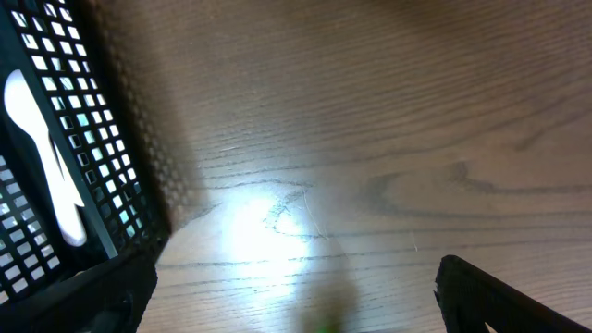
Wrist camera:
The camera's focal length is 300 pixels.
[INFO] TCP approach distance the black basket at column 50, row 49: 12.6cm.
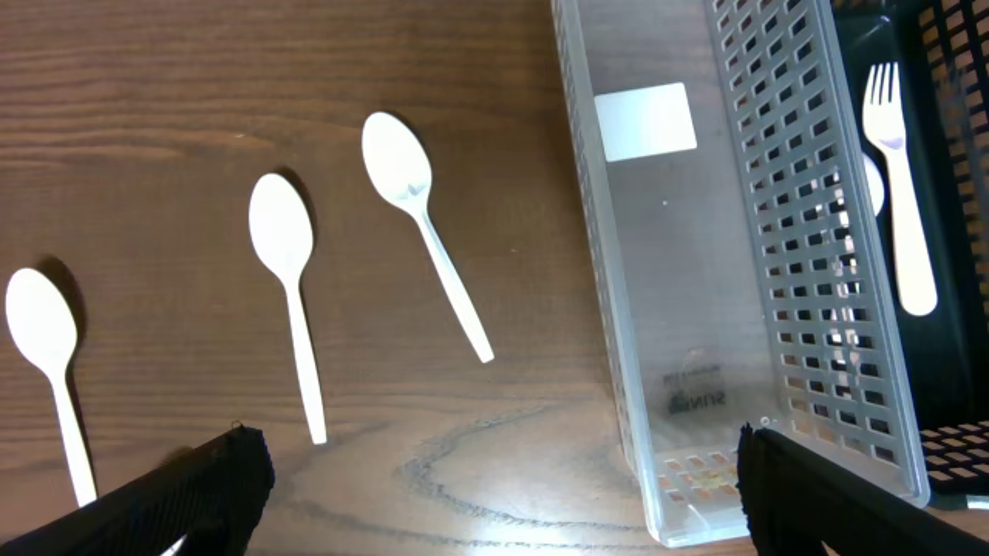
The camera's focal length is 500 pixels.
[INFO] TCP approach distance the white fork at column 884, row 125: 25.7cm.
